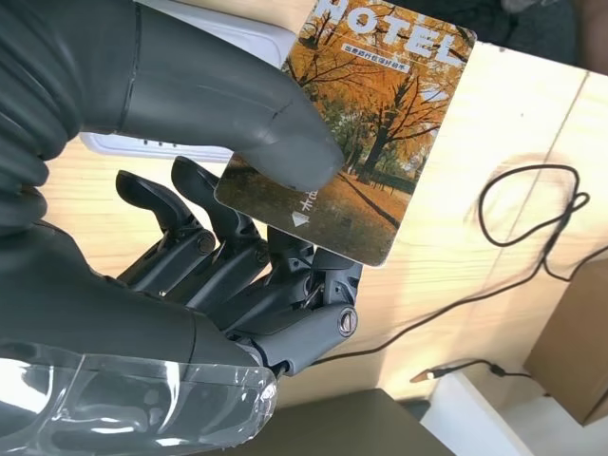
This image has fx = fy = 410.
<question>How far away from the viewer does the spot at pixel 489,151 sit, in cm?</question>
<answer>37.1 cm</answer>
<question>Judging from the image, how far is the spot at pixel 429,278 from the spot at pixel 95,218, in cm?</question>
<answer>32.5 cm</answer>
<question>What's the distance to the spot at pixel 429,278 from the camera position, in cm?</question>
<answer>43.9 cm</answer>
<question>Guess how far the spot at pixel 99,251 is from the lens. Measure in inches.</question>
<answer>11.9 in</answer>
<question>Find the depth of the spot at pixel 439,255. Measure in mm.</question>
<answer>423 mm</answer>
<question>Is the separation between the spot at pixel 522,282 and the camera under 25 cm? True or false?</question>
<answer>False</answer>
